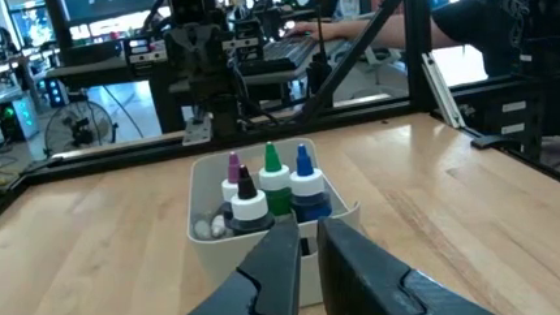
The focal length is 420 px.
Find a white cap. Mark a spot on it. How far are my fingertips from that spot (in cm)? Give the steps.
Where the fingertips would meet: at (303, 229), depth ≈ 11.0 cm
White cap: at (308, 185), depth ≈ 33.3 cm
Forward = object depth - fingertip depth = 33.3 - 11.0 = 22.3 cm
Right of the fingertips ≈ 2.5 cm
Down from the fingertips ≈ 0.4 cm
Distance = √(forward² + right² + down²) = √(22.3² + 2.5² + 0.4²) = 22.4 cm
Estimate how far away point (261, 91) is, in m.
1.019
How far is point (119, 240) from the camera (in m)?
0.504
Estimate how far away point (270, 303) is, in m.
0.063
